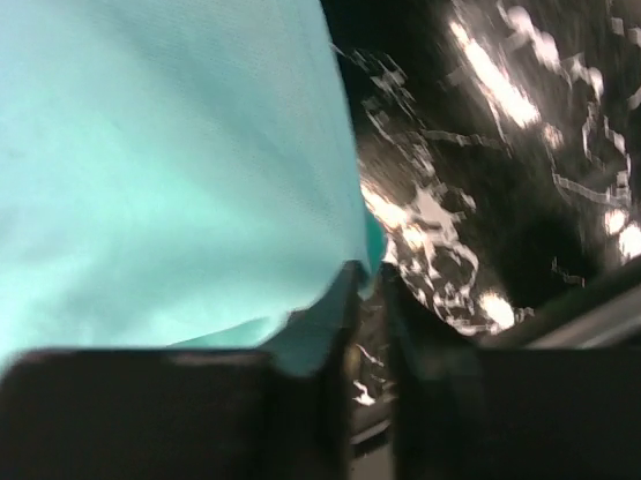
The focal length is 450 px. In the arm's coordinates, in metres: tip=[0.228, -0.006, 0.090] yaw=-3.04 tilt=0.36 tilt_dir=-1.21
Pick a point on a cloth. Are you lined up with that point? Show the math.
Cloth: at (162, 140)
Going straight down, the gripper lands at: (375, 233)
Error right in the image ≈ -0.090 m
Error up in the image ≈ 0.027 m
Image right, in the arm's axes = (cos(yaw), sin(yaw)) = (cos(-3.04), sin(-3.04)) = (-0.995, -0.101)
Image up, in the arm's axes = (-sin(yaw), cos(yaw)) = (0.101, -0.995)
Move = error right * image right + error up * image up = -0.090 * (-0.995, -0.101) + 0.027 * (0.101, -0.995) = (0.092, -0.018) m
Goal = tip + move = (0.228, -0.006) + (0.092, -0.018) = (0.320, -0.024) m
Length of the move = sqrt(0.092^2 + (-0.018)^2) = 0.094 m
Lined up (within 0.02 m)? 0.094 >= 0.02, so no
